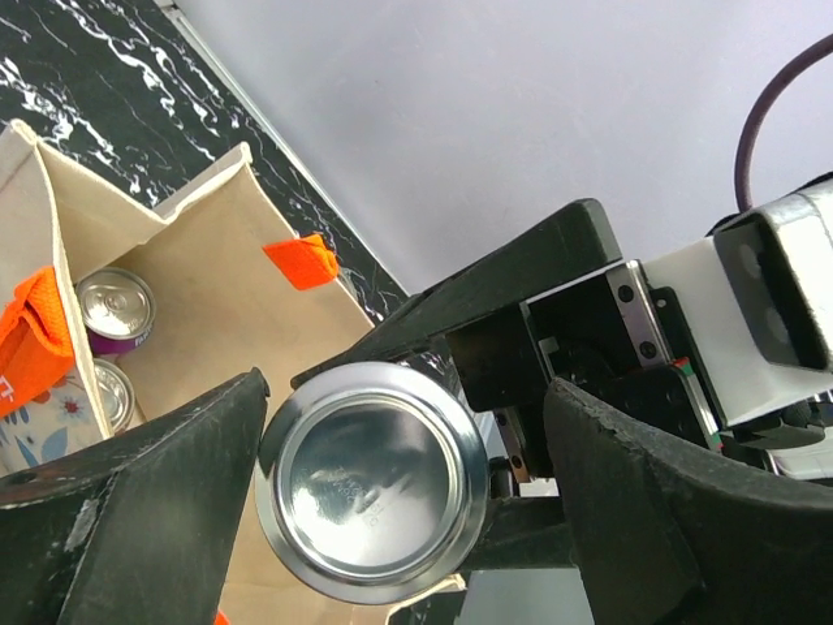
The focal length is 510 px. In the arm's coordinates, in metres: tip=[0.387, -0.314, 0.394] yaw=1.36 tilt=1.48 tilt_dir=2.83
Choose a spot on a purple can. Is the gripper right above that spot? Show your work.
Purple can: at (117, 300)
Spot straight below the gripper: (400, 380)
Offset right in the image ≈ -0.017 m
Offset up in the image ≈ 0.136 m
Image right, in the arm's axes = (cos(yaw), sin(yaw)) = (cos(1.36), sin(1.36)) = (0.209, 0.978)
Image up, in the arm's axes = (-sin(yaw), cos(yaw)) = (-0.978, 0.209)
Move = offset right * image right + offset up * image up = -0.017 * (0.209, 0.978) + 0.136 * (-0.978, 0.209) = (-0.137, 0.012) m
New position = tip + move = (0.387, -0.314) + (-0.137, 0.012) = (0.250, -0.302) m
Length of the move = sqrt((-0.137)^2 + 0.012^2) = 0.138 m
Lined up (within 0.02 m)? 0.138 >= 0.02, so no
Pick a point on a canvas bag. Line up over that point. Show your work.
Canvas bag: at (232, 318)
Spot straight below the gripper: (400, 380)
Offset right in the image ≈ 0.058 m (measured parallel to the ground, though from here the point appears left of the landing spot)
Offset up in the image ≈ 0.145 m
Image right, in the arm's axes = (cos(yaw), sin(yaw)) = (cos(1.36), sin(1.36)) = (0.209, 0.978)
Image up, in the arm's axes = (-sin(yaw), cos(yaw)) = (-0.978, 0.209)
Move = offset right * image right + offset up * image up = 0.058 * (0.209, 0.978) + 0.145 * (-0.978, 0.209) = (-0.130, 0.087) m
New position = tip + move = (0.387, -0.314) + (-0.130, 0.087) = (0.257, -0.227) m
Length of the move = sqrt((-0.130)^2 + 0.087^2) = 0.156 m
Lined up to begin with (within 0.02 m)? 0.156 >= 0.02, so no
